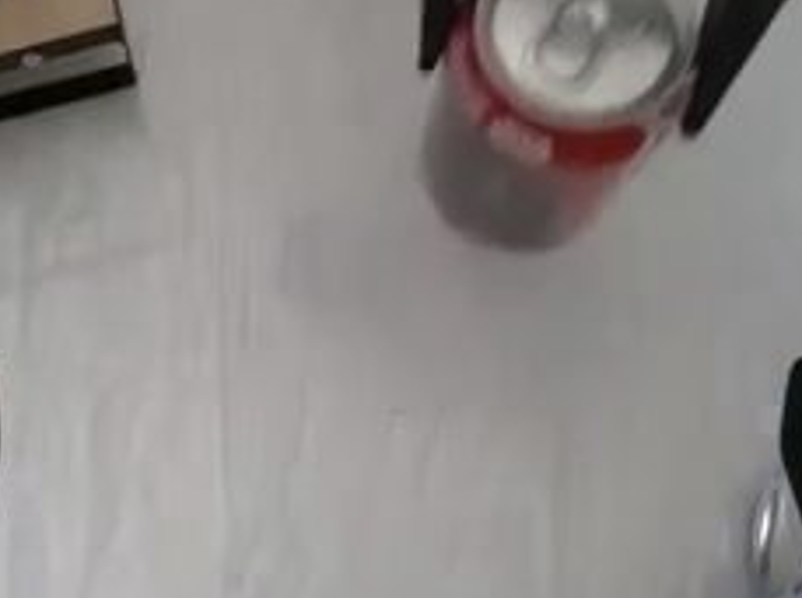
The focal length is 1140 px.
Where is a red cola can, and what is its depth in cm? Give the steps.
Position in the image: (572, 40)
Opposite edges: (447, 56), (675, 125)
Size in pixels = √((675 − 447)² + (125 − 56)²) = 238 px
Real size ≈ 6.0 cm
Depth = focal length × real size ÷ size in pixels = 1140 × 6.0 ÷ 238 = 28.7 cm
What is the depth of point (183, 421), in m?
0.412
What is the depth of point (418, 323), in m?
0.427
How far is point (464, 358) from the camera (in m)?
0.422
